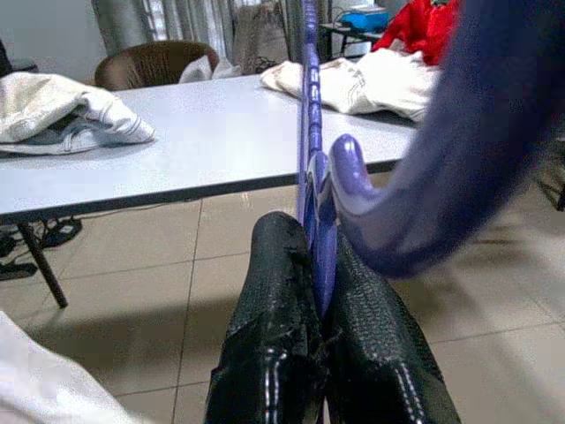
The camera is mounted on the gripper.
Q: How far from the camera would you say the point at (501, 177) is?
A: Around 4.2 cm.
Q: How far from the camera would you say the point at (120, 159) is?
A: Around 52.3 cm.
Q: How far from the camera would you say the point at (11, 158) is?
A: Around 57.0 cm.
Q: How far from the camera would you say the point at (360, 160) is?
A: Around 6.5 cm.
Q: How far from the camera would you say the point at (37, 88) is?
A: Around 68.6 cm.
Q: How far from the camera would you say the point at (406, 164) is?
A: Around 5.2 cm.
